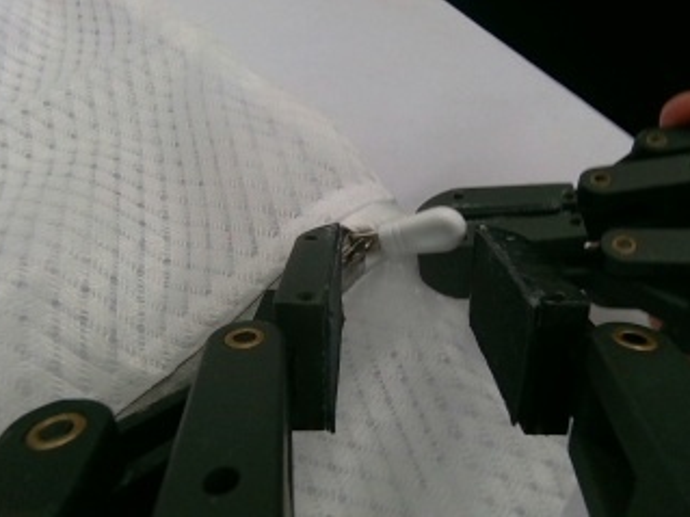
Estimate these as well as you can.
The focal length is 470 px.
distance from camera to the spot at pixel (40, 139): 15 cm
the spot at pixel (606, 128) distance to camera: 30 cm
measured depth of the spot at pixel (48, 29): 18 cm
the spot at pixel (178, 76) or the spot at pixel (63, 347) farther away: the spot at pixel (178, 76)
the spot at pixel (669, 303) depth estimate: 10 cm
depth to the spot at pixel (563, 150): 27 cm
